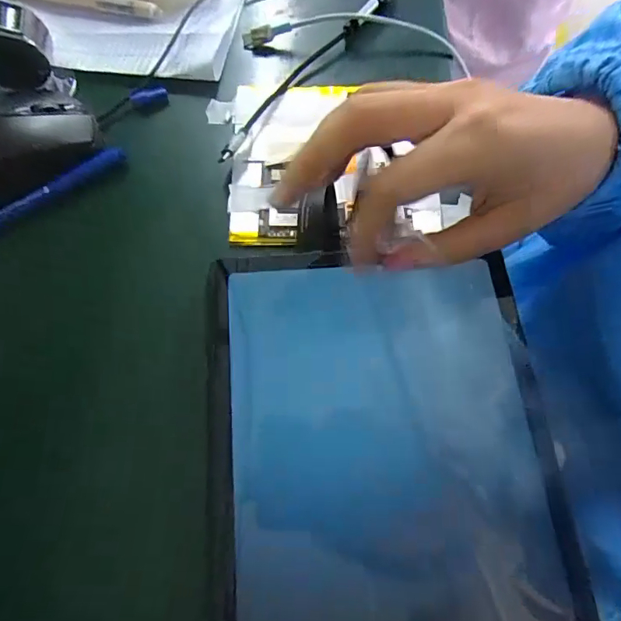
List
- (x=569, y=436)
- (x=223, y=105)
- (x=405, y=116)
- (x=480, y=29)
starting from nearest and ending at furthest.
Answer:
(x=405, y=116)
(x=569, y=436)
(x=223, y=105)
(x=480, y=29)

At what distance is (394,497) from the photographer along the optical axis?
14.95 inches

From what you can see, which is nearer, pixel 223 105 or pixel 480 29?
pixel 223 105

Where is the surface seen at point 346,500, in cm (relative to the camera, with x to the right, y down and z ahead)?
(3.1, 16.4, 38.7)

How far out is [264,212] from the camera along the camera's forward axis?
28.2 cm

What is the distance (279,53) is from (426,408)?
0.308 meters

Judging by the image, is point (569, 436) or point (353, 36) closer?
point (569, 436)

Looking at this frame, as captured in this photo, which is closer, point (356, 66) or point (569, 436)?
point (569, 436)

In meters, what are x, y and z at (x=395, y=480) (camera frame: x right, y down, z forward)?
(0.072, 0.145, 0.385)

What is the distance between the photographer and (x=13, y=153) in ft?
0.918

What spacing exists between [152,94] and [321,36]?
0.131 m

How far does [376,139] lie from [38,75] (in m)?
0.264

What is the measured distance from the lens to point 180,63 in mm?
325

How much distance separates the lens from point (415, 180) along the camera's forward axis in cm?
17.3

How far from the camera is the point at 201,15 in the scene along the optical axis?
345 millimetres

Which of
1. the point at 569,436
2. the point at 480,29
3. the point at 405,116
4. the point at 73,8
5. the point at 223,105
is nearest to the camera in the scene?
the point at 405,116

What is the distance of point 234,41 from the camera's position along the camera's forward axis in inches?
13.54

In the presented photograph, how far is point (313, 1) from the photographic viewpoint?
37.0 cm

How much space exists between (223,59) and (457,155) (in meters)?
0.236

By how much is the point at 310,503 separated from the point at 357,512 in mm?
41

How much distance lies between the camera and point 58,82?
1.100ft

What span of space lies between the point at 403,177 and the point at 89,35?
30.8cm

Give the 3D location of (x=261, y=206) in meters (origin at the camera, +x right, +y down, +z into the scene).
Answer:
(-0.030, -0.063, 0.283)
